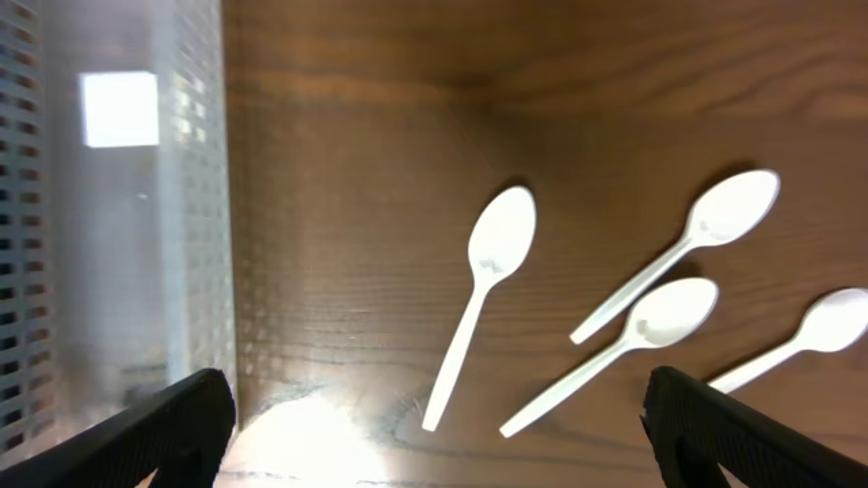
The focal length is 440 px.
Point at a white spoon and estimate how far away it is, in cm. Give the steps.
Pixel: (670, 312)
Edge pixels: (505, 423), (714, 284)
Span in the image = sqrt((714 - 505)^2 + (423 - 284)^2) = 251 px
Physical span ≈ 17.1 cm
Distance from the camera = focal length * physical span / span in the image = 440 * 17.1 / 251 = 30.0 cm
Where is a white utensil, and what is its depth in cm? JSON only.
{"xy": [730, 209], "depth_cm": 29.9}
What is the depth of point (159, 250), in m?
0.275
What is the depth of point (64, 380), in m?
0.271
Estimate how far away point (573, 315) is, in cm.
29.7
